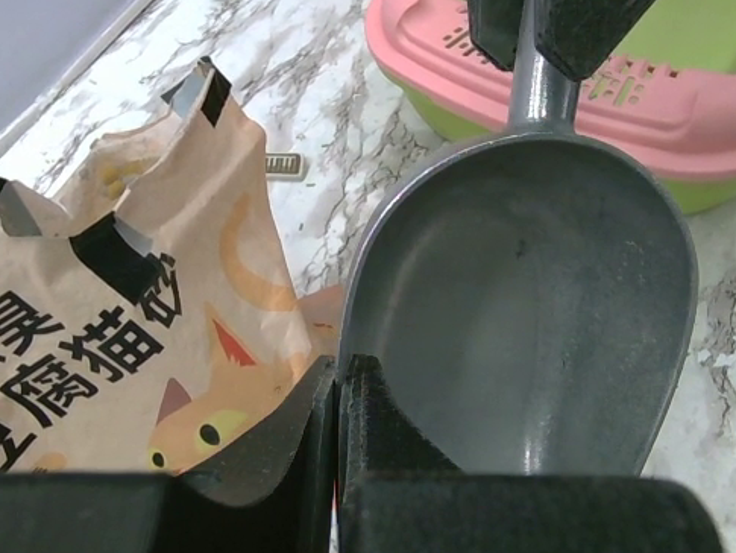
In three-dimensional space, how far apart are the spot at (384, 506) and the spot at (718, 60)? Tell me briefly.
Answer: Straight line: 48.7cm.
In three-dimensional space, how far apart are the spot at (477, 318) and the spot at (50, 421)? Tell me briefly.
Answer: Straight line: 16.9cm.
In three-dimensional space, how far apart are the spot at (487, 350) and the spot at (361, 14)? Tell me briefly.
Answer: Straight line: 46.3cm.
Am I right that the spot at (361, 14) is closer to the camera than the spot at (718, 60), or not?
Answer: no
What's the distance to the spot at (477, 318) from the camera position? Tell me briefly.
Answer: Close to 16.6cm.
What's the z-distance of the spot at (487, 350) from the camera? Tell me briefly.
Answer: It's roughly 16.9cm from the lens.
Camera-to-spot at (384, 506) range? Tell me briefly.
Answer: That's 3.2cm.
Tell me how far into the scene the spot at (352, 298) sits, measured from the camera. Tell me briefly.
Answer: It's roughly 14.1cm from the lens.
